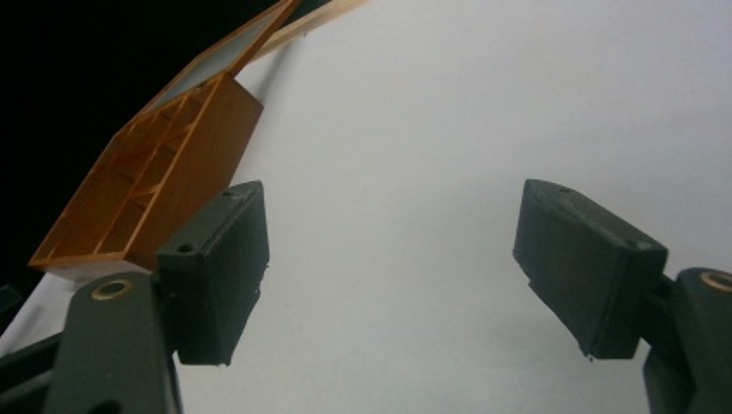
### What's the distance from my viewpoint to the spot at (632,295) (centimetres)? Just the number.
7.1

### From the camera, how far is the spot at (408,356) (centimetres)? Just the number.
16.3

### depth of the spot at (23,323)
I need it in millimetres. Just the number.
467

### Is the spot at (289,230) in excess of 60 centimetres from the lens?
No.

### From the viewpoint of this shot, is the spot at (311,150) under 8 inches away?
No.

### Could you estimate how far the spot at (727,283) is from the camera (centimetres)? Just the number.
6.5

